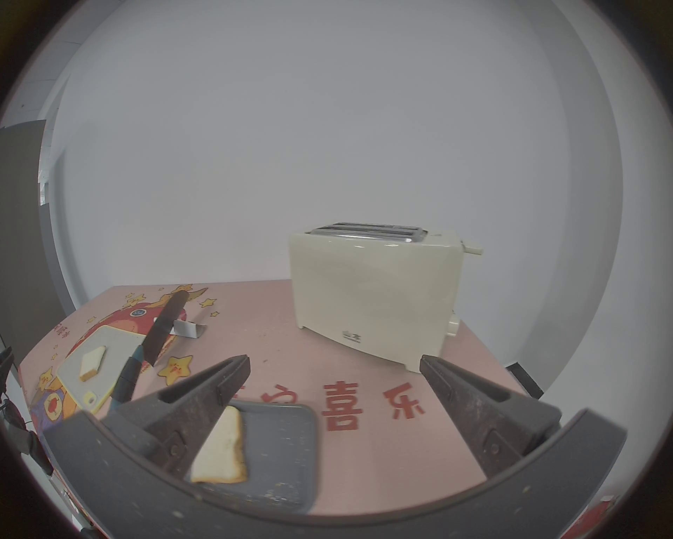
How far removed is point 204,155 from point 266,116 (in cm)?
19.6

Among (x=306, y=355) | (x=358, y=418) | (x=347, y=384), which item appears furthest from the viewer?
(x=306, y=355)

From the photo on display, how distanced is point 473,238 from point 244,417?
2.079ft

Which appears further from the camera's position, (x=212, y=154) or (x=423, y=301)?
(x=212, y=154)

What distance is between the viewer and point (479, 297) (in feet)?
1.72

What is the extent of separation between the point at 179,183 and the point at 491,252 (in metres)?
0.96

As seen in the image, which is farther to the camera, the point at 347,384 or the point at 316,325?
the point at 316,325

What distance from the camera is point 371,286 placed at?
18.9cm

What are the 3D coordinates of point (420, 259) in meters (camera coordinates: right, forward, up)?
(0.077, 0.156, 0.009)

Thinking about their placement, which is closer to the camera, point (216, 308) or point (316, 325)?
point (316, 325)

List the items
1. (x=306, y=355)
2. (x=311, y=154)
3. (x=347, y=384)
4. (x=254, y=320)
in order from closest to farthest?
(x=347, y=384), (x=306, y=355), (x=254, y=320), (x=311, y=154)

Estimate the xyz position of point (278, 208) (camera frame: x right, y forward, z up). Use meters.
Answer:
(-0.140, 0.425, 0.151)

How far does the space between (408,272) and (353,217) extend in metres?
0.30

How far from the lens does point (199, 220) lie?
1.406ft

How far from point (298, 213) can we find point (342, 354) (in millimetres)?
334

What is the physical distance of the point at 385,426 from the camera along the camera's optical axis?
139 mm

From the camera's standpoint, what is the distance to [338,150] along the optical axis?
1.245ft

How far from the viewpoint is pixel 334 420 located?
5.94 inches

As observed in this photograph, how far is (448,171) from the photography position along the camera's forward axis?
0.39m

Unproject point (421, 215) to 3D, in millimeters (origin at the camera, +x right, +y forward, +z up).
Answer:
(221, 432, 138)

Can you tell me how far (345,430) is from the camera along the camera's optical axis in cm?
14.0

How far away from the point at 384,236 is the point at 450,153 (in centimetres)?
41.3

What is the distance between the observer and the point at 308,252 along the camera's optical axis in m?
0.23
